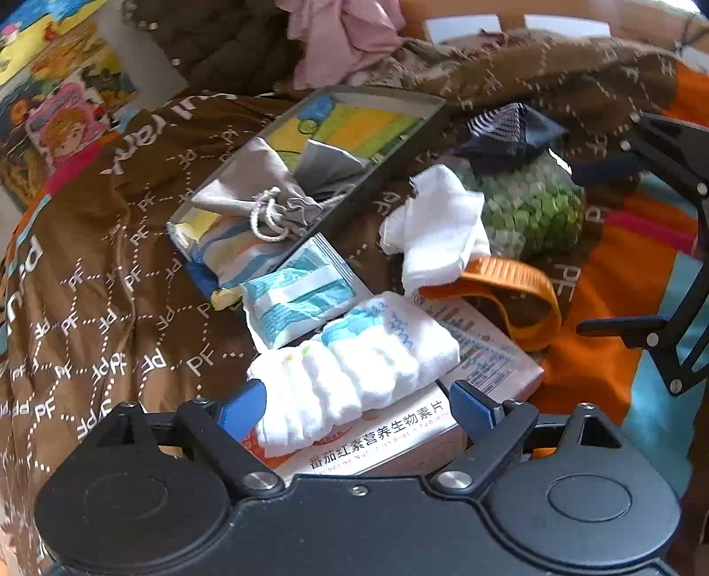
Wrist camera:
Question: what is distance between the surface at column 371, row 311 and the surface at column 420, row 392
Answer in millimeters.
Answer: 64 mm

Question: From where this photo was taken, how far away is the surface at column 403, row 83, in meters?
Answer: 0.43 m

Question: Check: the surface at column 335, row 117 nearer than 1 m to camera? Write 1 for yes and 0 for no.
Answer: 1

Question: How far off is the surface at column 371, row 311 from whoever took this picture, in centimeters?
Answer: 22 cm

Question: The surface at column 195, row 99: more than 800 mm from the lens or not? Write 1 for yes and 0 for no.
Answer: 0

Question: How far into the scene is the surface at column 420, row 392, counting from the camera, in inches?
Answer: 7 in

